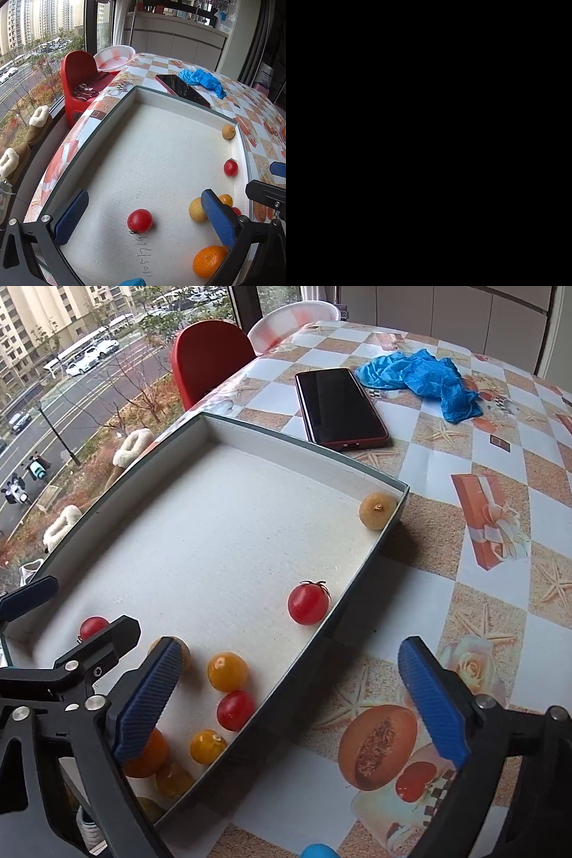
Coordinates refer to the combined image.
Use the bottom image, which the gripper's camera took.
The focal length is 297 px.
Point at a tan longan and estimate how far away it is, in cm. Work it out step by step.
Pixel: (377, 512)
Edges: (366, 527), (386, 491)
Span in the image = sqrt((386 - 366)^2 + (527 - 491)^2) = 41 px
Real span: about 2.8 cm
Distance from the camera = focal length * real span / span in the image = 297 * 2.8 / 41 = 20.3 cm
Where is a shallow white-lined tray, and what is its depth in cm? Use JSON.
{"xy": [211, 530], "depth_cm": 22.0}
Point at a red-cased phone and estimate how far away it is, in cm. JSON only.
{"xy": [343, 408], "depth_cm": 27.4}
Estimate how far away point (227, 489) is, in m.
0.240
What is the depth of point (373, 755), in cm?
13.5
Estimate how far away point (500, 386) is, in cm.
30.5
